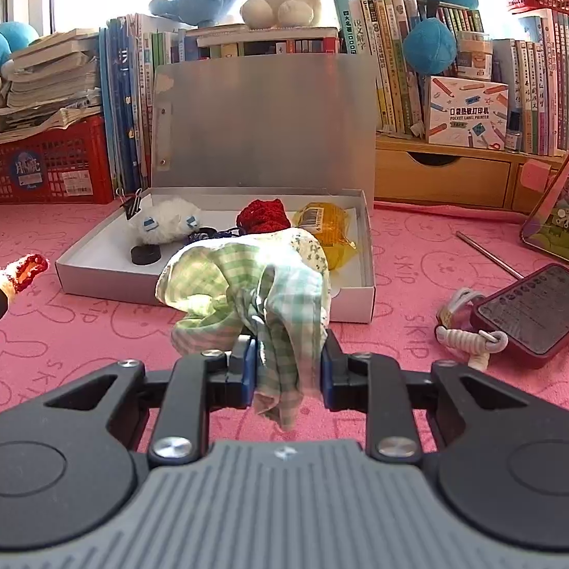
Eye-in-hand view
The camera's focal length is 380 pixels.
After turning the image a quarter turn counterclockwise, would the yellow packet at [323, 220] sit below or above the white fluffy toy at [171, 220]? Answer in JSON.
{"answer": "above"}

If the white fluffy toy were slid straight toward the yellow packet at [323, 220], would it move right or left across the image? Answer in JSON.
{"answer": "right"}

